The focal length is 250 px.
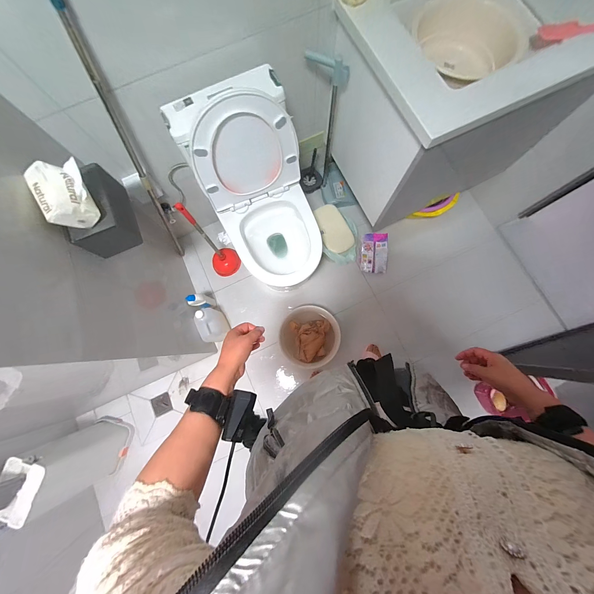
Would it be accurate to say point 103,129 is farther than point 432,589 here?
Yes

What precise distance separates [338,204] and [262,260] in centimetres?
62.9

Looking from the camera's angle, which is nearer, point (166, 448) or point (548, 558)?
point (548, 558)

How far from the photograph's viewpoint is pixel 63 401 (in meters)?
1.23

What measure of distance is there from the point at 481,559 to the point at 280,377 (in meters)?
1.27

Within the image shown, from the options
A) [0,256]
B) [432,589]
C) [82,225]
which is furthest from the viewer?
[0,256]

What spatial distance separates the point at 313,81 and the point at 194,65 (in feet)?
1.44

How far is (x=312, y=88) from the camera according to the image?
40.03 inches

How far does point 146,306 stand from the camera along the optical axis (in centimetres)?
133.5

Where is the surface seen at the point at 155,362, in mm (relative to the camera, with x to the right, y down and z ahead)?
(-785, 361, 1402)

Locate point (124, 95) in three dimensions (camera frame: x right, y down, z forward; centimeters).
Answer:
(-57.5, -67.1, 84.5)

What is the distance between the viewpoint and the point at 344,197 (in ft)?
4.91

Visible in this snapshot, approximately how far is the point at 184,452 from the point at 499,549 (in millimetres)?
317

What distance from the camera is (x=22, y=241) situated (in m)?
0.93

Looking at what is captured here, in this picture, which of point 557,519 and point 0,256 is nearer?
point 557,519

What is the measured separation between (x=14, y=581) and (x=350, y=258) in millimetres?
1735

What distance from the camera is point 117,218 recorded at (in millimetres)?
707

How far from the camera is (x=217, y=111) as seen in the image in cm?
73.6

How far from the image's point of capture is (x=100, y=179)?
690 mm

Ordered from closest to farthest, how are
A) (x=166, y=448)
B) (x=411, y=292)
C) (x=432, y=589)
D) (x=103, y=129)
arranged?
(x=432, y=589), (x=166, y=448), (x=103, y=129), (x=411, y=292)

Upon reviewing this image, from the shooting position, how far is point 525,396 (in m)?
0.41

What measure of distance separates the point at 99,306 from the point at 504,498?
1.43 metres

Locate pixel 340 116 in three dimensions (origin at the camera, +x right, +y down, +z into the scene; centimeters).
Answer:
(17.9, -74.9, 104.8)
